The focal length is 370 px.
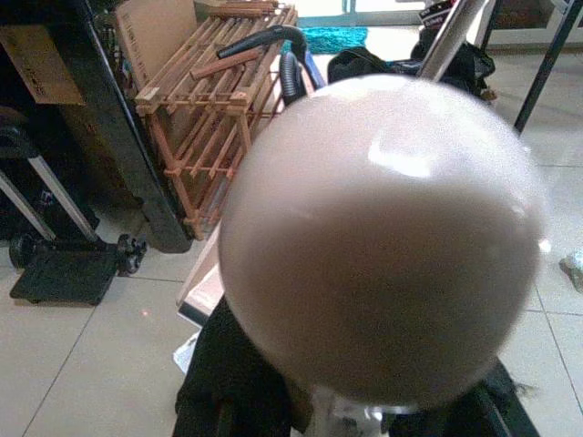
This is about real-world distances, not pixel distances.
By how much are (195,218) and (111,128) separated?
1.074 ft

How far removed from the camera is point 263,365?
0.065 metres

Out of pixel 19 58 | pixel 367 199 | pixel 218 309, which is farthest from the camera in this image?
pixel 19 58

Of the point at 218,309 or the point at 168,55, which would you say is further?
the point at 168,55

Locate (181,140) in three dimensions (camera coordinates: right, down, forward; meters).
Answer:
(-0.288, -0.193, 0.937)

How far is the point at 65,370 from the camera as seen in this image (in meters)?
0.846

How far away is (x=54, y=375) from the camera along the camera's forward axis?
0.840 meters

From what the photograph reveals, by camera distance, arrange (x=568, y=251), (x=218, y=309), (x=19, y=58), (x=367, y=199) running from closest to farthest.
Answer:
(x=367, y=199) < (x=218, y=309) < (x=19, y=58) < (x=568, y=251)

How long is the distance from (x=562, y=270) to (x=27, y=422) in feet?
4.172

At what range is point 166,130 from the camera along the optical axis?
841mm

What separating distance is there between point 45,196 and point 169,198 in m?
0.351

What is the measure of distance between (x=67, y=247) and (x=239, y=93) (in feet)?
2.170

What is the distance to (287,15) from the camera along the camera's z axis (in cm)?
106.4

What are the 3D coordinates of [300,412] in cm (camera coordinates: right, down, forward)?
(0.1, 3.7, 7.0)

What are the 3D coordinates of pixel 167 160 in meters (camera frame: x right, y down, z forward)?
(-0.300, -0.132, 0.865)

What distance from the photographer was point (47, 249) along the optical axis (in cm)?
102.0

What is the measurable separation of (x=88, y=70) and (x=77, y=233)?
50.8 cm

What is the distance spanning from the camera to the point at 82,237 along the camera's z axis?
1014 millimetres

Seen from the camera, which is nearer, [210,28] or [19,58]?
[19,58]

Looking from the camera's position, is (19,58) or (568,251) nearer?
(19,58)

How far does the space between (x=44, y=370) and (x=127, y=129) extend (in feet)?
1.925

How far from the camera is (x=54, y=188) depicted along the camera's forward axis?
2.738 ft

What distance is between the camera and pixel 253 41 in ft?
2.830
